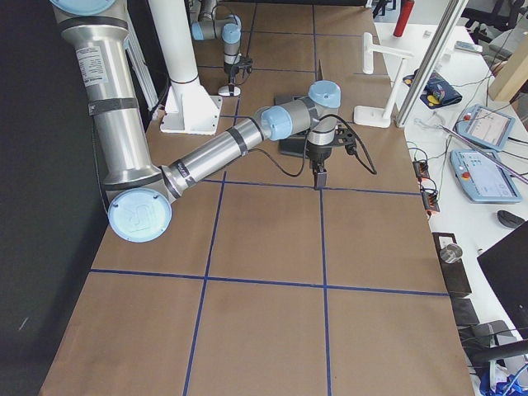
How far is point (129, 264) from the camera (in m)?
1.054
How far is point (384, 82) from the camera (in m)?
1.635
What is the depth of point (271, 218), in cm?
115.9
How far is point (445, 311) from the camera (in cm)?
96.1
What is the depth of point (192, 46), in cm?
119.9
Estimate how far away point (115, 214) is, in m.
0.583
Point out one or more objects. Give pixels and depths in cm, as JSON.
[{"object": "black box on desk", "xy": [450, 253], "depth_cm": 108.2}, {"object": "orange black circuit board", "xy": [421, 167], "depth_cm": 138.1}, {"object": "navy space pattern pouch", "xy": [436, 91], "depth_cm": 172.3}, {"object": "black desk mouse", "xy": [508, 219], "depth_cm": 124.7}, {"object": "red bottle", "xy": [405, 13], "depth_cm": 200.2}, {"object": "white desk lamp", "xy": [361, 115], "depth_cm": 145.8}]
